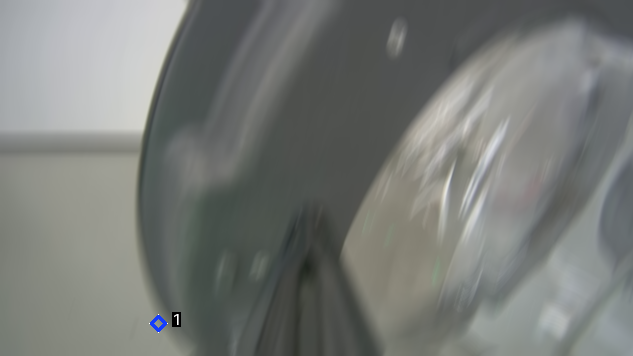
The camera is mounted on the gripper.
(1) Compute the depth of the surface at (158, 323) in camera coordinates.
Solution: 20.3 in
